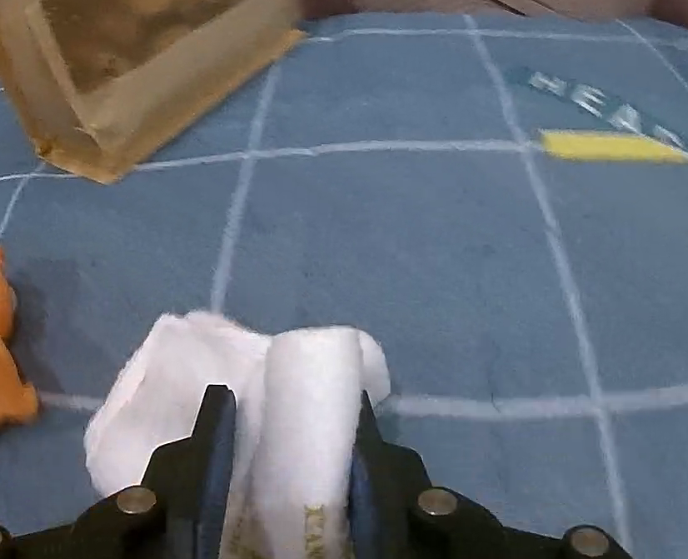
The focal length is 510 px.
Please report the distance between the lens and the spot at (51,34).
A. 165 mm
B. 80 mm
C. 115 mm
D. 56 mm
A.
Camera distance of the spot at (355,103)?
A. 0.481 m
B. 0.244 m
B.
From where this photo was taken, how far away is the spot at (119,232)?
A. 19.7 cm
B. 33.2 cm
A.
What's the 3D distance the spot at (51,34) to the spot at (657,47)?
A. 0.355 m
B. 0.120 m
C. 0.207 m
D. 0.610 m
A.
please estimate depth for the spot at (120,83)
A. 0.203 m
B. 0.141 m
A.
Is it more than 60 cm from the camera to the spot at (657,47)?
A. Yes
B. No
B.
